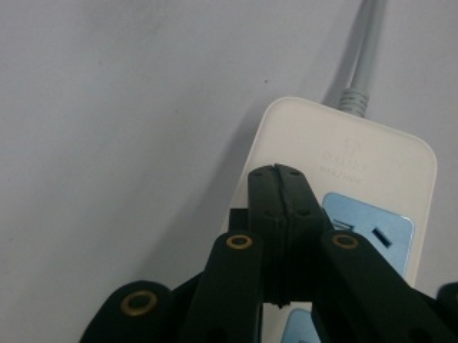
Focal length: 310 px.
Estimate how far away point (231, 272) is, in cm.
5.8
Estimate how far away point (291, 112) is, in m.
0.123
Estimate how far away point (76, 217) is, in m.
0.140
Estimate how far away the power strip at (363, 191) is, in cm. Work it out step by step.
Physical span ≈ 7.0 cm
Opposite edges: (251, 149), (427, 216)
Span in pixels = sqrt((427 - 251)^2 + (216 - 149)^2) = 188 px
Depth = focal length * physical span / span in pixels = 310 * 7.0 / 188 = 11.5 cm
